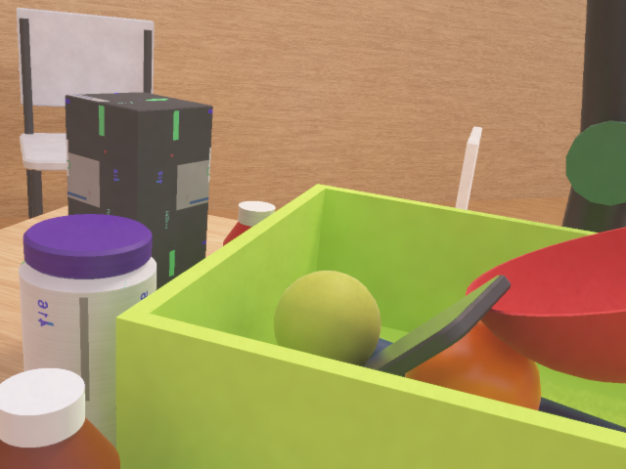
> Judge whether the point at (x=86, y=299) lies more than 20 cm away from the camera.
yes
> how far between the point at (x=214, y=148) and the point at (x=161, y=65)
44.0 cm
> From the camera, how far is the point at (x=485, y=384)?
35.2 cm
> Need to know the nearer one: the point at (x=161, y=65) or the point at (x=461, y=191).
the point at (x=461, y=191)
> Looking at this photo, what's the depth of the point at (x=551, y=246)?
43.0 cm
